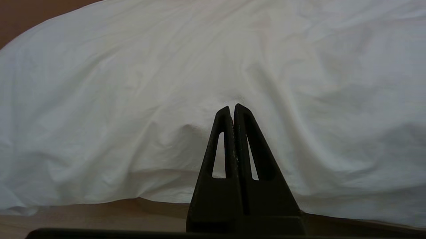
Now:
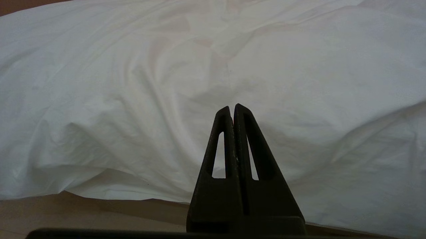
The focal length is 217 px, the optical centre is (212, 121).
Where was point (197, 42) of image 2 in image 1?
[296, 39]
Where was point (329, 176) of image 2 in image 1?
out of view
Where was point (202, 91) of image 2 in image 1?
[329, 90]
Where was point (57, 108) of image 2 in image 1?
[167, 109]
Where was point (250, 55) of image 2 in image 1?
[379, 52]
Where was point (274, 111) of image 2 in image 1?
[420, 110]
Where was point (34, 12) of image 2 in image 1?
[94, 10]
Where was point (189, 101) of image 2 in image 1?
[313, 100]
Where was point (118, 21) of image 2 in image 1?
[198, 17]
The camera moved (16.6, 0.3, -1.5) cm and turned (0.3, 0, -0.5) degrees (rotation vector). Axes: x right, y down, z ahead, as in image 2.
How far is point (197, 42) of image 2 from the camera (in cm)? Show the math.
Match in image 1: (296, 39)
Lens distortion: small
With the camera's turn undone = (296, 39) rotated by (-0.3, 0, 0.5) degrees = (297, 41)
Disparity in x = 297 - 197 = 100 px
Pixels from centre = 297 - 212 = 85 px
Depth = (focal length * move right - pixels from centre * move ahead) / disparity = (217 * 16.6 - 85 * (-1.5)) / 100 = (3602.2 - (-127.5)) / 100 = 3729.7 / 100 = 37.3 cm
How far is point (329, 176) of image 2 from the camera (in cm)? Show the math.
Match in image 1: out of view, so can't triangulate
Estimated depth: about 35.9 cm
